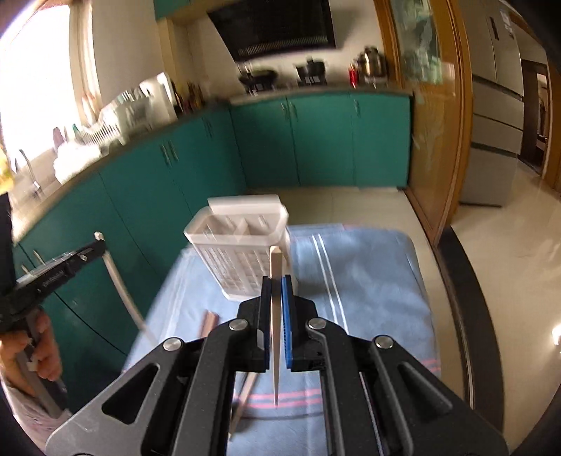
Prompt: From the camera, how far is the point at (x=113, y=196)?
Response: ~0.60 metres

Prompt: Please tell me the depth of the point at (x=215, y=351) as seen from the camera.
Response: ~0.06 metres

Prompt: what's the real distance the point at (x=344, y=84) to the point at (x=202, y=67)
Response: ~1.33 metres

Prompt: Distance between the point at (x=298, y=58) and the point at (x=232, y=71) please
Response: ~0.62 metres

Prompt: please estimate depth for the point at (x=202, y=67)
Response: ~1.57 metres

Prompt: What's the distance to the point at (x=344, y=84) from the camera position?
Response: ~1.39 metres

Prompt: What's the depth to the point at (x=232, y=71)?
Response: ~1.58 metres

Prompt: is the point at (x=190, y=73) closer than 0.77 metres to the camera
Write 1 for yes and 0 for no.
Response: 0

